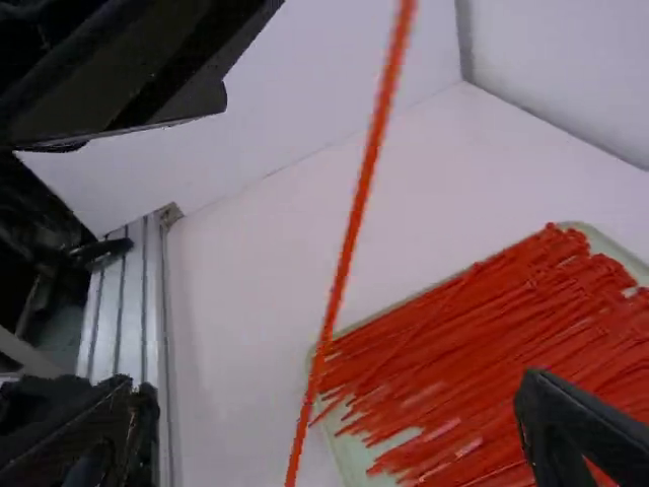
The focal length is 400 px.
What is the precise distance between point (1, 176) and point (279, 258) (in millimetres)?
1512

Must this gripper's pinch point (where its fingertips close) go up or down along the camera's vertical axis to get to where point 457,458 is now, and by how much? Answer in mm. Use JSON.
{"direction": "down", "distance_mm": 150}

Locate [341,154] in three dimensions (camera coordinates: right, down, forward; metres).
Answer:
(0.029, -0.175, 0.747)

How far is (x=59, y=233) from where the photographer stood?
172.7 cm

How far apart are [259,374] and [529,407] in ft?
1.385

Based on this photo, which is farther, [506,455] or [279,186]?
[279,186]

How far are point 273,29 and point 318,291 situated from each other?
0.422 m

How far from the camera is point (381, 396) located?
40.9 centimetres

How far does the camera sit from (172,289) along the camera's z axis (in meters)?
0.630

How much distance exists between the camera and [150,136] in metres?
0.663

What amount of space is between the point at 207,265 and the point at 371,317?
30.3 centimetres

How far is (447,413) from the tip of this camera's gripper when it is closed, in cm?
32.8

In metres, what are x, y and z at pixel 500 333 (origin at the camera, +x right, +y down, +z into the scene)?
(0.182, 0.089, 0.413)

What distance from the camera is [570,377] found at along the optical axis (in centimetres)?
36.2

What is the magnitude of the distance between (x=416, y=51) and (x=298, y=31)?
0.230 metres

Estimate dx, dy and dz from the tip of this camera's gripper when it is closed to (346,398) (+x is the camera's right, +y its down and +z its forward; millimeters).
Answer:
(21, 124, 326)

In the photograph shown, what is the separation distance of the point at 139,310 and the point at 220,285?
11.8 centimetres

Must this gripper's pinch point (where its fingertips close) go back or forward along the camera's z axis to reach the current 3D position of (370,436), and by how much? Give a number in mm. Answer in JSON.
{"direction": "forward", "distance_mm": 292}

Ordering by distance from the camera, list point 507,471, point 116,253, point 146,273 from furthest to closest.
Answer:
point 116,253 → point 146,273 → point 507,471

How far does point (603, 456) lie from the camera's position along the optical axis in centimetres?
6.7

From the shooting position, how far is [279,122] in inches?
28.41

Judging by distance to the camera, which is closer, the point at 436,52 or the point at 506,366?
the point at 506,366

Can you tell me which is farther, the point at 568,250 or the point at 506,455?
the point at 568,250

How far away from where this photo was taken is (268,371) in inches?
18.69

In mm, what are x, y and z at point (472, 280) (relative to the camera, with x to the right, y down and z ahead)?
(172, 38, 467)

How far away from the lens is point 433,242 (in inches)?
20.91

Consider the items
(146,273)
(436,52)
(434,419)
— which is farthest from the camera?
(436,52)
